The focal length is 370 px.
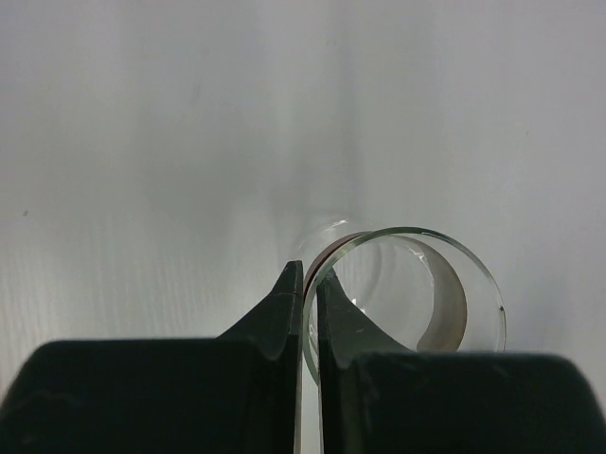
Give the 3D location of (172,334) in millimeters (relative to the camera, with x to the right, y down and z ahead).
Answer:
(-87, 69, 237)

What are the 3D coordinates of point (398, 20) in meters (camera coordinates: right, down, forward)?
(0.064, -0.146, 0.258)

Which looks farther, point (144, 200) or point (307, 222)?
point (307, 222)

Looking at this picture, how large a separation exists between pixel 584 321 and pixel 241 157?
353 mm

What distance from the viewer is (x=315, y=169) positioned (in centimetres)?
25.3

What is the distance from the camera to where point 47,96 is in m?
0.202

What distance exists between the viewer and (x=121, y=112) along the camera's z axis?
21.4cm

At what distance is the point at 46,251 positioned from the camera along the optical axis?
0.210 metres

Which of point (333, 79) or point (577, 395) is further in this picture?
point (333, 79)

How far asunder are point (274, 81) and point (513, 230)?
230mm

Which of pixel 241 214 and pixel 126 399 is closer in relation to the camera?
pixel 126 399

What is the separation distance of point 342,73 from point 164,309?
0.195 meters

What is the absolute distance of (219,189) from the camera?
9.26 inches

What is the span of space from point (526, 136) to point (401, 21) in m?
0.143

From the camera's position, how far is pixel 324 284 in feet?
0.388

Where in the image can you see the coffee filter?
(445, 317)

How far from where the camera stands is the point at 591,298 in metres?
0.348

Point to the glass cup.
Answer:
(473,260)

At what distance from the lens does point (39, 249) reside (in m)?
0.209
